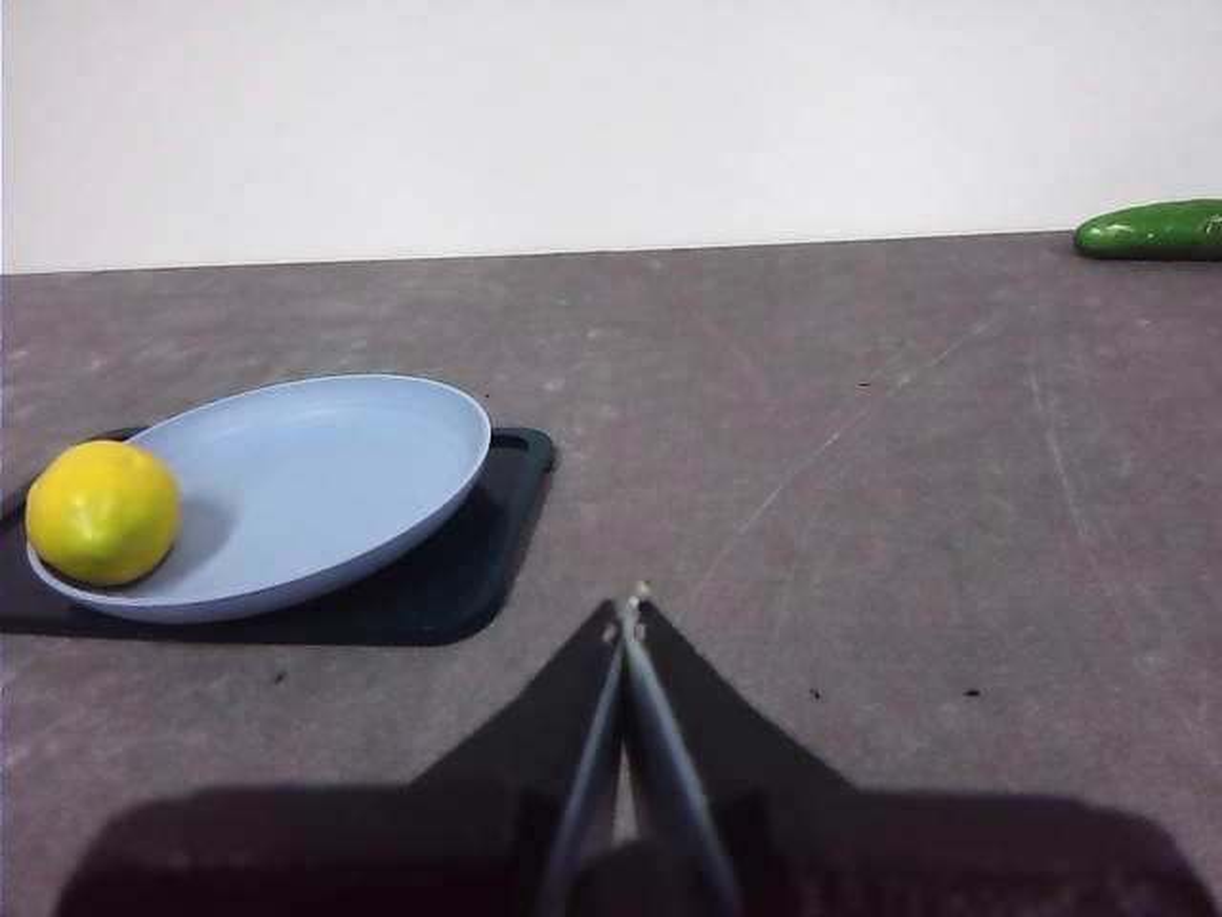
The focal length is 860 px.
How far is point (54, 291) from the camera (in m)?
0.76
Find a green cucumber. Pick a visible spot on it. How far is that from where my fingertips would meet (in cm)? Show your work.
Where the fingertips would meet: at (633, 662), depth ≈ 12.3 cm
Green cucumber: at (1150, 230), depth ≈ 64.8 cm
Ahead = object depth - fingertip depth = 64.8 - 12.3 = 52.5 cm
Right of the fingertips ≈ 39.2 cm
Down from the fingertips ≈ -19.9 cm
Distance = √(ahead² + right² + down²) = √(52.5² + 39.2² + (-19.9)²) = 68.5 cm
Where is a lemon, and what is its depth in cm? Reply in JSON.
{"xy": [102, 509], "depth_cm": 33.8}
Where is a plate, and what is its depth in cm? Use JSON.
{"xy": [327, 480], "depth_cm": 42.6}
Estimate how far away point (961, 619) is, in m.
0.33
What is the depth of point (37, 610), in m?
0.36
